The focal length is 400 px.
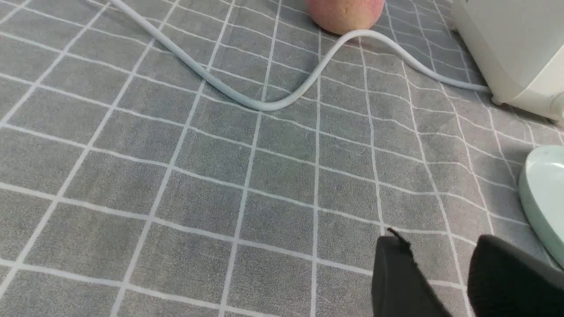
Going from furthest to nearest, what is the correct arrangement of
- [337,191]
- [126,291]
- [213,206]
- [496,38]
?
[496,38] > [337,191] > [213,206] > [126,291]

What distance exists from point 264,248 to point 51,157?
0.398 feet

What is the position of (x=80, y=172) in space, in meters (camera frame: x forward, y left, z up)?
(0.208, 0.106, -0.005)

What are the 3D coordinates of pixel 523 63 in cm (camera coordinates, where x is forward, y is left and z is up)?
(41.5, -24.7, 10.5)

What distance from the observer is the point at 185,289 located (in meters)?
0.191

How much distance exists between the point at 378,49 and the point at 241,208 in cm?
28.1

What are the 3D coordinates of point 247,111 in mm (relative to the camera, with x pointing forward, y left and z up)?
(295, 28, 39)

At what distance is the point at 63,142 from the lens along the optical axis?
0.215m

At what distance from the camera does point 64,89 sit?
239mm

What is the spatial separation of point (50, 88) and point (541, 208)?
36.7 centimetres

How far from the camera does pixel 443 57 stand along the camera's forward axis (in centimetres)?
48.3

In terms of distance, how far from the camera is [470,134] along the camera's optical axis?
0.385 m

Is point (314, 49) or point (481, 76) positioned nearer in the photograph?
point (314, 49)

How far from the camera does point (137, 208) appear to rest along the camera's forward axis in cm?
20.8

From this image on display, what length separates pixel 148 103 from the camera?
0.259 metres

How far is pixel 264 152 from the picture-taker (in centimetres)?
27.5

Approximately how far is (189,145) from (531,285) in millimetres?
201

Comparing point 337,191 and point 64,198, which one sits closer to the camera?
point 64,198

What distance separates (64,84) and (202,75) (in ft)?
0.304

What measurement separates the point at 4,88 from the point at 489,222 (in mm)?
333

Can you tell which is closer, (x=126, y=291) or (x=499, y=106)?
(x=126, y=291)

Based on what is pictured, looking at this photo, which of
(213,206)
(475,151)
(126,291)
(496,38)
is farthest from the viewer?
(496,38)

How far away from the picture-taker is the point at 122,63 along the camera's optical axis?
274 mm
